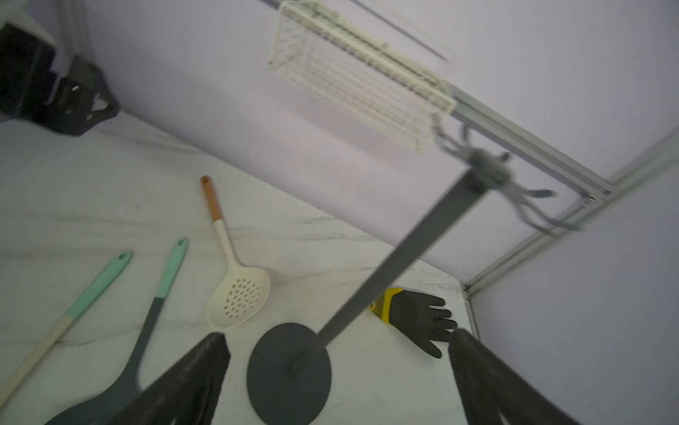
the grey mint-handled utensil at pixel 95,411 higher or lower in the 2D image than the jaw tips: lower
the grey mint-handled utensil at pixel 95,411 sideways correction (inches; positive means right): -11.1
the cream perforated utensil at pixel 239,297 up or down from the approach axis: down
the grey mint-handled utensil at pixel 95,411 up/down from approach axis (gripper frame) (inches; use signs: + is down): 9.3
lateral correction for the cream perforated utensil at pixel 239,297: left
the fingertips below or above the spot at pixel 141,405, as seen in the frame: above
